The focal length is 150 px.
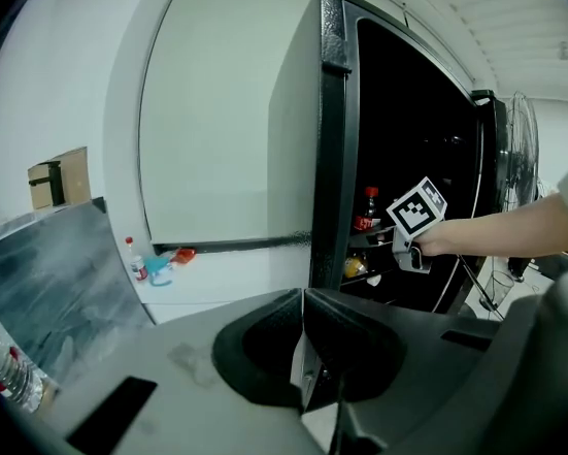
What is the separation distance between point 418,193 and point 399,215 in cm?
4.5

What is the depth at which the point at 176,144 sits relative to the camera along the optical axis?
1.883 feet

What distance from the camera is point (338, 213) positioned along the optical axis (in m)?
0.115

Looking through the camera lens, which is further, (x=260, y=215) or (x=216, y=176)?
(x=260, y=215)

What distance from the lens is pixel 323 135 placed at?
0.095 meters

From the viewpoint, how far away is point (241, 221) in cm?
78.0

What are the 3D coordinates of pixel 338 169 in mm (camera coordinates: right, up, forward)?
(39, 42, 103)

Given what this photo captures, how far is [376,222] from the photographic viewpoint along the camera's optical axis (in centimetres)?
27.9

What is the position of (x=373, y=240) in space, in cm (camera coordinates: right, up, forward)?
(17.2, -2.8, 27.2)

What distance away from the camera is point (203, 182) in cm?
66.7

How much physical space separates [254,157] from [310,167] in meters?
0.647

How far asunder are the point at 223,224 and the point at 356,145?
759 mm

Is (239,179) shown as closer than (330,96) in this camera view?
No

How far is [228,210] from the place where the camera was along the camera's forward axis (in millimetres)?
746

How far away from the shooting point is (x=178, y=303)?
0.539 metres

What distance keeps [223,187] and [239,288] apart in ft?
1.511

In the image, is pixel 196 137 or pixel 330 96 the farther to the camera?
pixel 196 137
